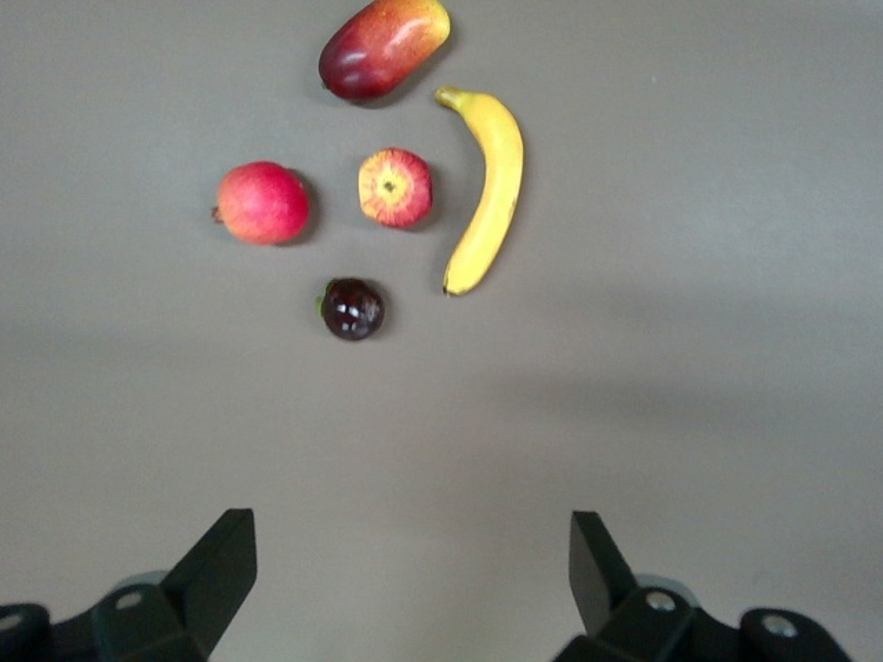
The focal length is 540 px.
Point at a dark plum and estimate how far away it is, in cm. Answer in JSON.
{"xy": [352, 308], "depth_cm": 49.2}
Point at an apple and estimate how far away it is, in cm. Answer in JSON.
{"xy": [396, 188], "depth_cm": 45.9}
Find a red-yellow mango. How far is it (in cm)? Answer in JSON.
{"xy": [384, 47], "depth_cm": 44.7}
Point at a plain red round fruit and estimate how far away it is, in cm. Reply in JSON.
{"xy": [264, 203], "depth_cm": 46.2}
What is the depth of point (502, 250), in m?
0.528
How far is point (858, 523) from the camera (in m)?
0.561
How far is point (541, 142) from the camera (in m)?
0.507
